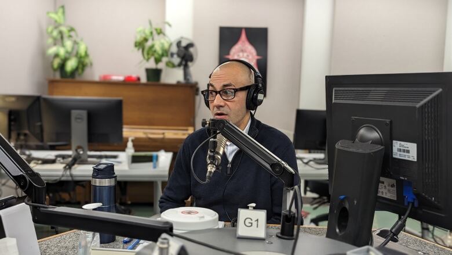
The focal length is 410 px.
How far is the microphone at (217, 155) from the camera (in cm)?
100.8
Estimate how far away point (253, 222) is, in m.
0.979
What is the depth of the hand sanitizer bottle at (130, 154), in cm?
306.2
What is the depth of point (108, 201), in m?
1.200
